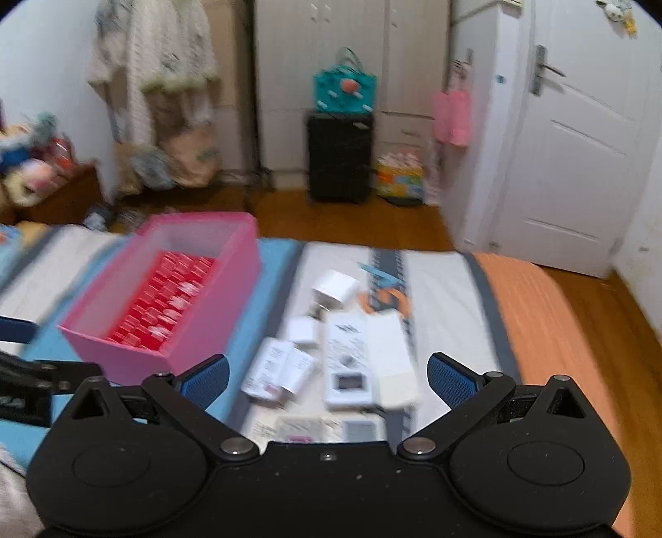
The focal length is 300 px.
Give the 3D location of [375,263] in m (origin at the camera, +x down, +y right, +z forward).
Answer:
(-0.045, 0.086, 0.543)

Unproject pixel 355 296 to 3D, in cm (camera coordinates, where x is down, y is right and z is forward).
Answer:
(1.2, 4.4, 47.3)

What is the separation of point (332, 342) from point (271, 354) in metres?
0.075

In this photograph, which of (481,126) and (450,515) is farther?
(481,126)

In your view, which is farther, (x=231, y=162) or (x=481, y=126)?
(x=231, y=162)

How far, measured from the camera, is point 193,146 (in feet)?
4.644

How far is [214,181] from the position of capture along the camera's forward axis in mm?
1764

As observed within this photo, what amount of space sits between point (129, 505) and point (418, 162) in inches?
73.53

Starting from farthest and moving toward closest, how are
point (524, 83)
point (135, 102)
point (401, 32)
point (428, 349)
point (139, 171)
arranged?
point (139, 171)
point (401, 32)
point (135, 102)
point (524, 83)
point (428, 349)

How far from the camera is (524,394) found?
0.076 meters

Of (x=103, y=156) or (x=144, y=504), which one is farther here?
(x=103, y=156)

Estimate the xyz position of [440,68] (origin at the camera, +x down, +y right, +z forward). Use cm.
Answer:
(-123.8, 64.0, 132.0)

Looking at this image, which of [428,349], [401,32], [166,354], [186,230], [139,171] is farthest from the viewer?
[139,171]

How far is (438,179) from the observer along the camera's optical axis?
64.36 inches

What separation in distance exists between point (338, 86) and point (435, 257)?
1.166 metres

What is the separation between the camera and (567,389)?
2.71 inches

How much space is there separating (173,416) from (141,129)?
1.535 metres

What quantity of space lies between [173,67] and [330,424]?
158.1cm

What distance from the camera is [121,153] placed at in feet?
4.519

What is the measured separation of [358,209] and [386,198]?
0.722 feet

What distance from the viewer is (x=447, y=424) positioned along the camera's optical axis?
6.3cm

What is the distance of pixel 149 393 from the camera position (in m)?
0.073

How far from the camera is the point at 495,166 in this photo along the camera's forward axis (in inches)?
42.61
